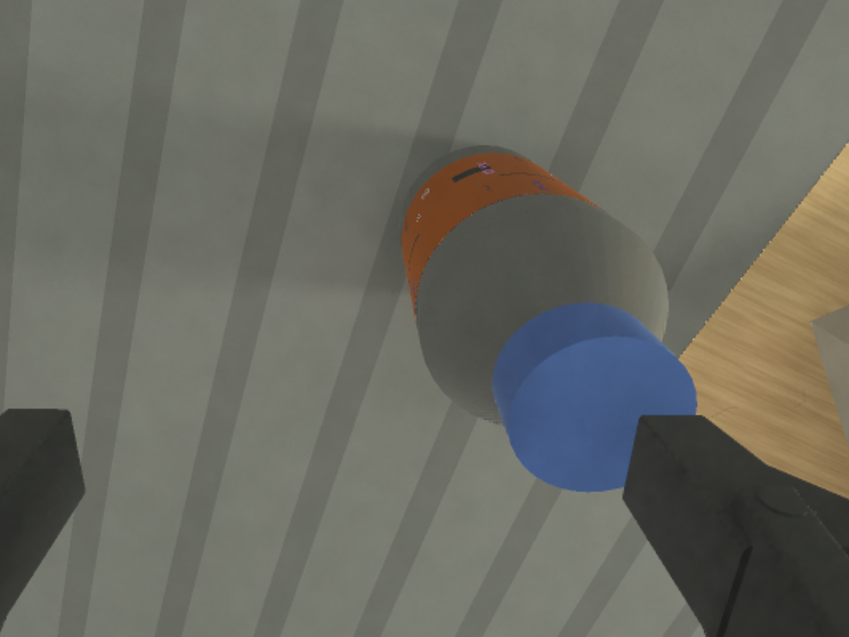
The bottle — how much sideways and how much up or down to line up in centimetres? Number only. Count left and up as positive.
-3.3, 1.4
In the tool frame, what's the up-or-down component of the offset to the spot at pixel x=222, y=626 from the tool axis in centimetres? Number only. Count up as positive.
-19.1
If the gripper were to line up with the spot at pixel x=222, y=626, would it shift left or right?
left
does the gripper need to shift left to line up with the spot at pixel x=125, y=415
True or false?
True
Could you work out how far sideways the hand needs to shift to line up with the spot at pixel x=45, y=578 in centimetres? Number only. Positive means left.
13.9
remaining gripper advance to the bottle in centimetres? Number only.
2.3
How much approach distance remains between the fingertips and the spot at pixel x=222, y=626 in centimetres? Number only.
12.8
